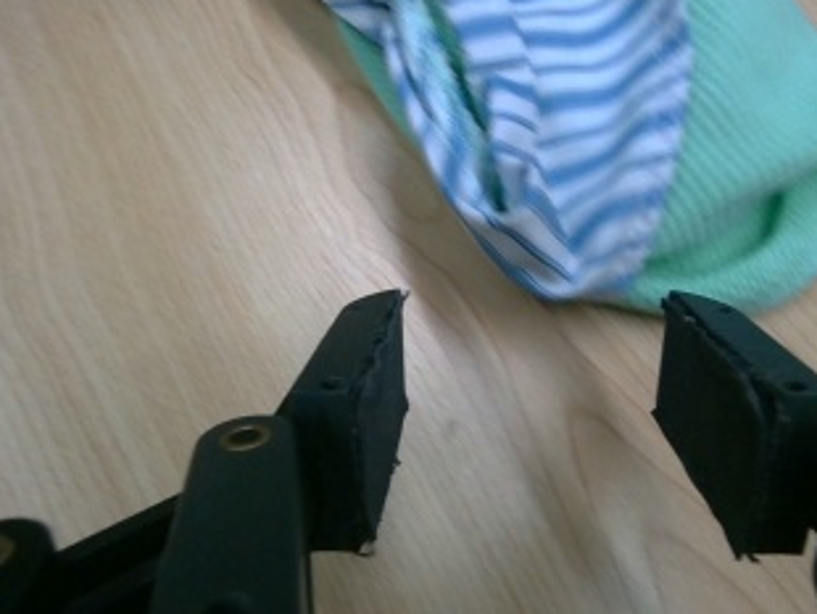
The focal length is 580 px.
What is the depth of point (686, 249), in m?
0.13
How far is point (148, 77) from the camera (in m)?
0.14
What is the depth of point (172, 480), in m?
0.10
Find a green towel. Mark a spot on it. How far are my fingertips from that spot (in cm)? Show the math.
Where the fingertips would meet: pixel (529, 330), depth ≈ 11.2 cm
Green towel: pixel (799, 156), depth ≈ 12.7 cm
Ahead = object depth - fingertip depth = 12.7 - 11.2 = 1.5 cm
Right of the fingertips ≈ 6.2 cm
Down from the fingertips ≈ -3.8 cm
Distance = √(ahead² + right² + down²) = √(1.5² + 6.2² + (-3.8)²) = 7.4 cm
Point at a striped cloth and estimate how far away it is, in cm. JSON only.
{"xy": [541, 67], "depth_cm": 13.3}
